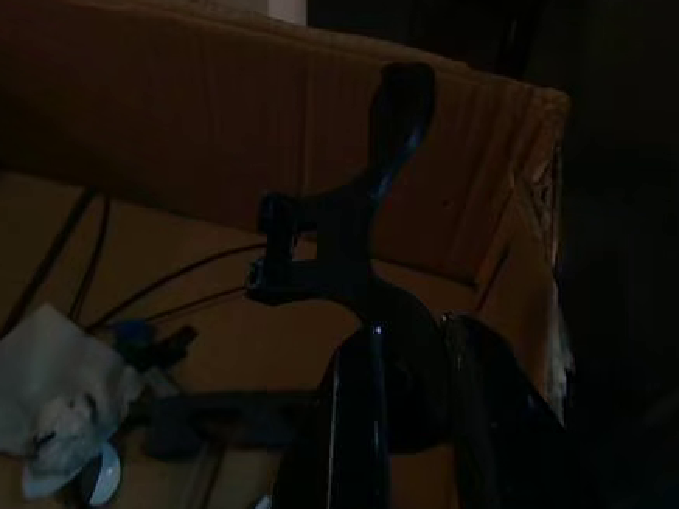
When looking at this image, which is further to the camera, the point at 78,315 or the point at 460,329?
the point at 78,315

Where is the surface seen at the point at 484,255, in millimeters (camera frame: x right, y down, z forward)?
(90, 0, 388)

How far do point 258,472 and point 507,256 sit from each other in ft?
0.595

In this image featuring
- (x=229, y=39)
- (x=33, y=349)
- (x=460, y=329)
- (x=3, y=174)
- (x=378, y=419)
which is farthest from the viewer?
(x=3, y=174)

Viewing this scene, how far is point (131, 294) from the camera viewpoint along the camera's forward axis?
415 mm

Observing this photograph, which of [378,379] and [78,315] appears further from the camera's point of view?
[78,315]

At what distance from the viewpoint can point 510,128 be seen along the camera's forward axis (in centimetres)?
31.1

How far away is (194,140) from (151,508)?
0.208m

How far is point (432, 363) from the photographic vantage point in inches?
4.18

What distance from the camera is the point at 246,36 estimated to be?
307 mm

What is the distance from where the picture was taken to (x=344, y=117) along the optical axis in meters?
0.331

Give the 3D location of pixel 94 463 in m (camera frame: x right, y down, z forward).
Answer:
(-0.134, 0.114, 0.348)

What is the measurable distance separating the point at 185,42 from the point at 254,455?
0.225m

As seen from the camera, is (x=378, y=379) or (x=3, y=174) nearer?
(x=378, y=379)

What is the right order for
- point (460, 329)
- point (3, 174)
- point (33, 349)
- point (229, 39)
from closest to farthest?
point (460, 329), point (229, 39), point (33, 349), point (3, 174)

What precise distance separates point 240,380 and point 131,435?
0.068m

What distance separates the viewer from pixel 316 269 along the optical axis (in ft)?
0.374

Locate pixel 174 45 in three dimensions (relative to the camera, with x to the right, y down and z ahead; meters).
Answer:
(-0.084, -0.106, 0.322)

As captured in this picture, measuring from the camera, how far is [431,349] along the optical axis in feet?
0.353

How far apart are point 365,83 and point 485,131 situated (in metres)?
0.065

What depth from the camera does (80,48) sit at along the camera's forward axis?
13.45 inches

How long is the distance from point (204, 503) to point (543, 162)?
253mm

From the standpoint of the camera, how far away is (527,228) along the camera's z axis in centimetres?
29.4
